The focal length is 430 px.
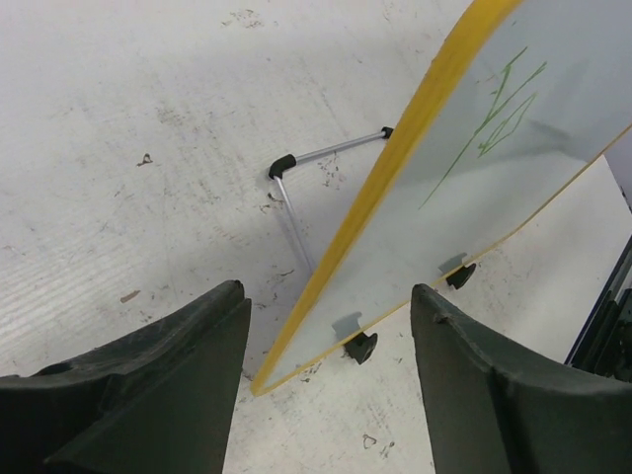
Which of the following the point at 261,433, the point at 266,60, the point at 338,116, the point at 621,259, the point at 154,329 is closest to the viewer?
the point at 154,329

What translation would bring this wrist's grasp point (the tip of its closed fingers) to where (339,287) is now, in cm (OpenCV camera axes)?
(0.7, 0.4, 4.1)

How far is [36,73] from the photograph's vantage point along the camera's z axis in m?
0.27

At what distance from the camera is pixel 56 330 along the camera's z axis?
0.25m

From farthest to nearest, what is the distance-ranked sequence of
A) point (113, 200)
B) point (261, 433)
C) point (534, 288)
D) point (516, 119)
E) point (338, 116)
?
1. point (534, 288)
2. point (338, 116)
3. point (261, 433)
4. point (113, 200)
5. point (516, 119)

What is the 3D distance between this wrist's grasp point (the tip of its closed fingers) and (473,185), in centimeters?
9.8

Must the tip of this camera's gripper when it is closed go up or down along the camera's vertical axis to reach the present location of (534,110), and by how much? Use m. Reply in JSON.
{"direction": "up", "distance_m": 0.070}

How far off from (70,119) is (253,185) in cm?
12.5

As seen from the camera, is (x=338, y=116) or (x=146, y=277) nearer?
(x=146, y=277)

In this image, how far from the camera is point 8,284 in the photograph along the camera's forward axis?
0.798 ft

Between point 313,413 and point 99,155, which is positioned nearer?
point 99,155

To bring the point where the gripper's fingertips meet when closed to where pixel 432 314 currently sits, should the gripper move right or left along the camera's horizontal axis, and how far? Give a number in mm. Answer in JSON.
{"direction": "right", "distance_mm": 27}

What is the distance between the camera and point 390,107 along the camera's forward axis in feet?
1.42

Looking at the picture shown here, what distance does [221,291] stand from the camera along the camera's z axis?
13.0 cm

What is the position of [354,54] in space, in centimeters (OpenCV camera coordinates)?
(3.8, -17.9, 42.1)

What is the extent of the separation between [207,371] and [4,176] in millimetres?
220

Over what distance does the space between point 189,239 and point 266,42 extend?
0.612ft

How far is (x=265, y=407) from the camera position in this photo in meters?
0.31

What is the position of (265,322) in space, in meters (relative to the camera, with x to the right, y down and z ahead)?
(-0.037, 0.063, 0.315)

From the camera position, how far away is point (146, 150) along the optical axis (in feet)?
0.98

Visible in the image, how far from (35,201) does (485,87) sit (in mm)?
255

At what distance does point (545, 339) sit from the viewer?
1.632 feet

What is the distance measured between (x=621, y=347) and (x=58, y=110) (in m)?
0.69

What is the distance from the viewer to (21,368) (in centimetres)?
23.8

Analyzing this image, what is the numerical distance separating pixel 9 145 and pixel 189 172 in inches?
4.04

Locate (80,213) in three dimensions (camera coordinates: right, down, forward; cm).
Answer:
(-14.4, -1.4, 26.9)

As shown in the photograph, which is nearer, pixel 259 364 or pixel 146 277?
pixel 146 277
